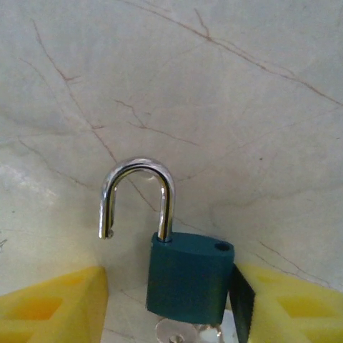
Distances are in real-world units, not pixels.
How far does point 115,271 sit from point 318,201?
0.069m

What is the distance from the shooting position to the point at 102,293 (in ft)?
0.271

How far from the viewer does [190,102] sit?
0.258 ft

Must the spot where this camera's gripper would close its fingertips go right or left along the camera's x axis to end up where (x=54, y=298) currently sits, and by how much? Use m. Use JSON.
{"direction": "left", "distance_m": 0.029}

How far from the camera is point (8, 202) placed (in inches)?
3.29

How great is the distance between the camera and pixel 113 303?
95 mm

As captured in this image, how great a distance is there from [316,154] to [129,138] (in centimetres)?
5.6

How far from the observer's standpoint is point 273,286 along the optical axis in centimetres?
7.4

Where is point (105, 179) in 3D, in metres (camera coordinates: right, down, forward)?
(-0.020, 0.002, 0.083)

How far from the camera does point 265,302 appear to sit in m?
0.066

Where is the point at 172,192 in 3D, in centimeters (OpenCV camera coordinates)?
(0.0, 0.6, 8.3)

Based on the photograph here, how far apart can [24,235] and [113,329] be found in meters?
0.045

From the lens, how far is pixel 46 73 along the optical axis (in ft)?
0.244

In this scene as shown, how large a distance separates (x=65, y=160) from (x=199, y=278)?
0.169ft

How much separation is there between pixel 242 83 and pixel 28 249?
83 mm

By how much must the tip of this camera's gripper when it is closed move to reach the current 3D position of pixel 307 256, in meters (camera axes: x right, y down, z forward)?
(0.046, -0.007, 0.001)

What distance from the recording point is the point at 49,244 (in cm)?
8.8

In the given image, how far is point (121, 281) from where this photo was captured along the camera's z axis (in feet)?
0.305

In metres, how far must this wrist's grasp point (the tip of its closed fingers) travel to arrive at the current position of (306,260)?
0.046

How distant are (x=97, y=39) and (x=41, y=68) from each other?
0.017 meters

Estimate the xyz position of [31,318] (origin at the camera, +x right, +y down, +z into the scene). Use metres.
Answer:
(-0.035, 0.036, 0.068)

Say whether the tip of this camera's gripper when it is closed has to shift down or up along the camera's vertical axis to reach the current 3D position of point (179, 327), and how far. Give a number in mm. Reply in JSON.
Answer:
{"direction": "down", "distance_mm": 19}
